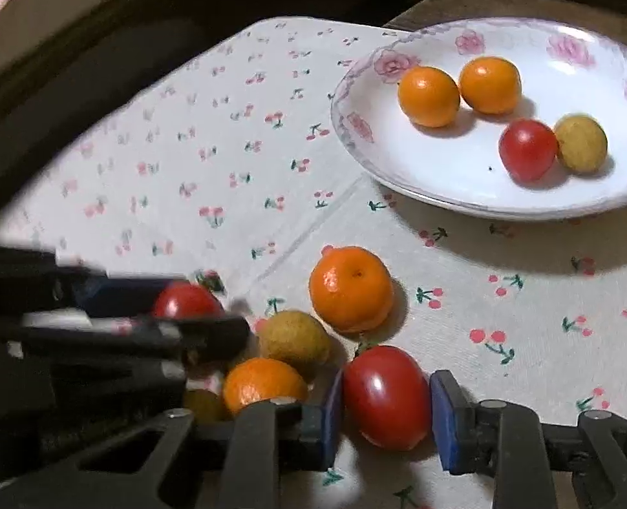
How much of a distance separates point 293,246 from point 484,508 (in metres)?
0.145

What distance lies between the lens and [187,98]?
0.359 metres

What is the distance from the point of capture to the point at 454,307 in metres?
0.189

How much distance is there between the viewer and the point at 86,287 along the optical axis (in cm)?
17.7

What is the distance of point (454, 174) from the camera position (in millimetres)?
228

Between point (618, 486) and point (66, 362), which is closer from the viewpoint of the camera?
point (618, 486)

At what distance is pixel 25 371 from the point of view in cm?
10.0

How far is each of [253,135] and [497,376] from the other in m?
0.214

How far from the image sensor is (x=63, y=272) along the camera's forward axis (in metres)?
0.173

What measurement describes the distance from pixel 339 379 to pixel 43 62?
15.18 inches

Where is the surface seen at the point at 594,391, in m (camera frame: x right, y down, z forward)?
(0.101, 0.050, 0.148)

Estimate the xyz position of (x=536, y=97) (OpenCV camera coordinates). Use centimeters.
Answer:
(13.0, -9.5, 25.4)

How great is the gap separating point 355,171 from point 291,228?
49 millimetres

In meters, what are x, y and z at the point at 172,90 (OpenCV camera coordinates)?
(-0.121, -0.136, 0.376)

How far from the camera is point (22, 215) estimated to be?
31.7 centimetres

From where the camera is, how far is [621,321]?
0.530ft

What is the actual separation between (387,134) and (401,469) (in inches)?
6.79

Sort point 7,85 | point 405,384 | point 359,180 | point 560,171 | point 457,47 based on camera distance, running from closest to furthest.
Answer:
point 405,384
point 560,171
point 359,180
point 457,47
point 7,85

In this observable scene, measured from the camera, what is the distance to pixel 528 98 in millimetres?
255

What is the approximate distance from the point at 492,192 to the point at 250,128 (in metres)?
0.167

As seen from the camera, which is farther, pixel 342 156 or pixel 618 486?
pixel 342 156

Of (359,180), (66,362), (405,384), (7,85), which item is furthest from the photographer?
(7,85)

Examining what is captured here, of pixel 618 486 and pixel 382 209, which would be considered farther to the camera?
pixel 382 209
